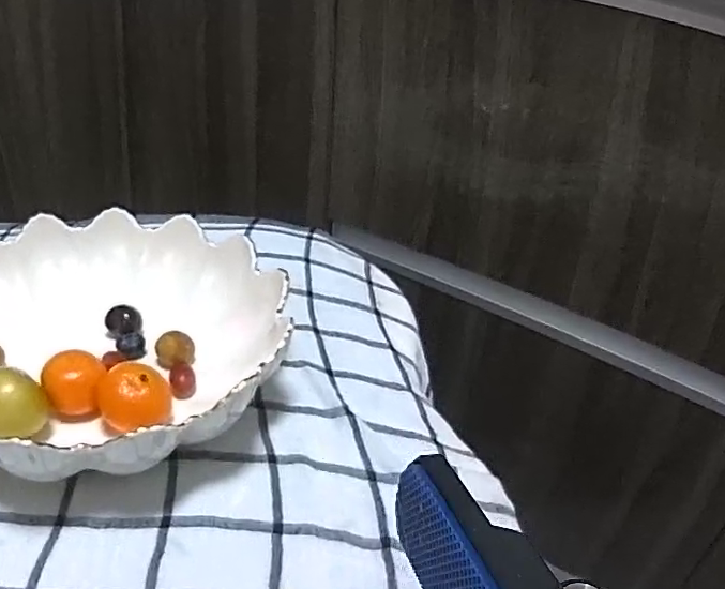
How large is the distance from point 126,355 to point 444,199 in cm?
39.9

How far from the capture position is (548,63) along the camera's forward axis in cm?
58.3

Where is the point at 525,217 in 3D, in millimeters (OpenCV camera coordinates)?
(170, -76, 665)

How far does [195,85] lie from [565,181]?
50.6 cm

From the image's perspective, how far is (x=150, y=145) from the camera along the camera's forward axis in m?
0.933

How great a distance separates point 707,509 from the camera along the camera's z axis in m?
0.642

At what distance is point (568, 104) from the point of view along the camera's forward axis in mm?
590

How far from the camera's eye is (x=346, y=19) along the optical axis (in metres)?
0.682

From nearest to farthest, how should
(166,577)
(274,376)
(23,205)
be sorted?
(166,577) < (274,376) < (23,205)

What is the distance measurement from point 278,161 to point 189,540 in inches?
22.58

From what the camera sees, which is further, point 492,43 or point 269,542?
point 492,43

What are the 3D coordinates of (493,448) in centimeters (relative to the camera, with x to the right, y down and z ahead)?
(16.5, 18.4, 78.4)

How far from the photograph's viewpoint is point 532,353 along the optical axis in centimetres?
71.0

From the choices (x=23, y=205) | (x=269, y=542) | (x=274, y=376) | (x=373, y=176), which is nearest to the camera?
(x=269, y=542)

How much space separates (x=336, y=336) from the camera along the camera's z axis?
1.657ft

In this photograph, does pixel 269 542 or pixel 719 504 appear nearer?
pixel 269 542

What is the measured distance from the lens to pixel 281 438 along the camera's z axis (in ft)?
1.325

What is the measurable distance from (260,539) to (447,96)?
484 mm

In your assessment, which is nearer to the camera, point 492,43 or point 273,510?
point 273,510

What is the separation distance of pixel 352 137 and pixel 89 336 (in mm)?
396

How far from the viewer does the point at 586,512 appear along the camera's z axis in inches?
29.07

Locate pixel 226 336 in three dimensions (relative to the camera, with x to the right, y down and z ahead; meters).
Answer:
(-0.097, 0.030, 0.464)

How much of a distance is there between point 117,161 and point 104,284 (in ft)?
1.734
